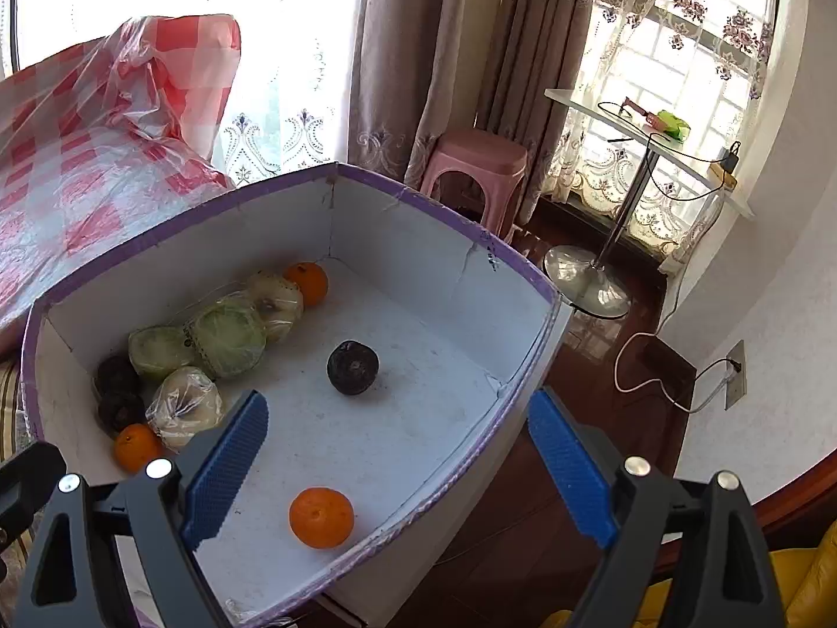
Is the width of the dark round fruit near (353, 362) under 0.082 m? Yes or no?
Yes

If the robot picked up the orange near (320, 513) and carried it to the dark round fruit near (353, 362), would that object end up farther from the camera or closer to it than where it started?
Farther

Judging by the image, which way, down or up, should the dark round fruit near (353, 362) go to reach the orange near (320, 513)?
Down

